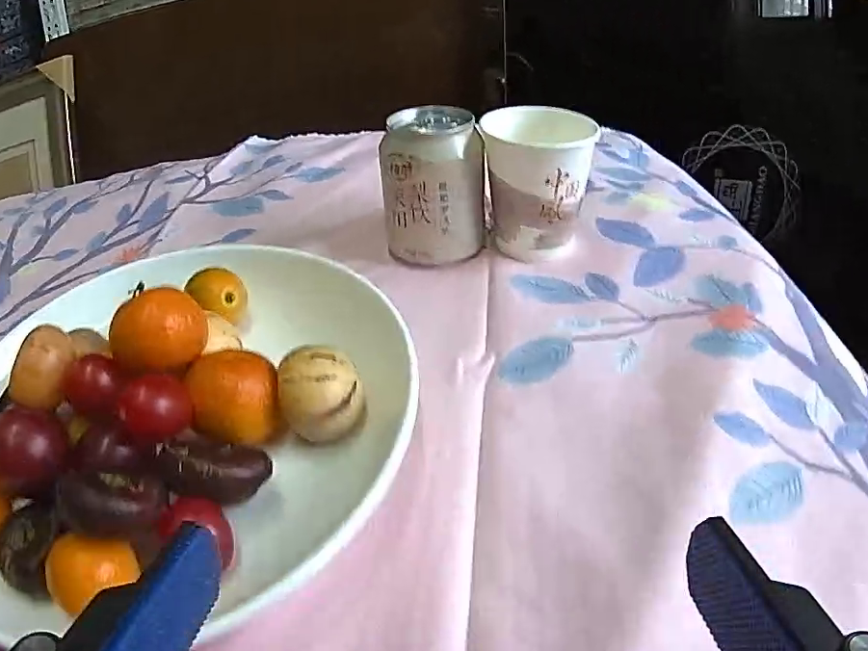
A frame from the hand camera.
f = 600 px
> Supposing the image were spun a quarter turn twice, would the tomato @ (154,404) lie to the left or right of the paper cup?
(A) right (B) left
A
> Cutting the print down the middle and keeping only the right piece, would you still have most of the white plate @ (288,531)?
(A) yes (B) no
B
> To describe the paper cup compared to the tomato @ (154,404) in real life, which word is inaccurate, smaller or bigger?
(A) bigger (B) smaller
B
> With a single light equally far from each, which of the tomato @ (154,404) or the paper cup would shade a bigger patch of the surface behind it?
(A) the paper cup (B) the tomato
A
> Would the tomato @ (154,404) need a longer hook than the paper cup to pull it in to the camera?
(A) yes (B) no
B
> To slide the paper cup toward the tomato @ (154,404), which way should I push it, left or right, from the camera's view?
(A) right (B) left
B
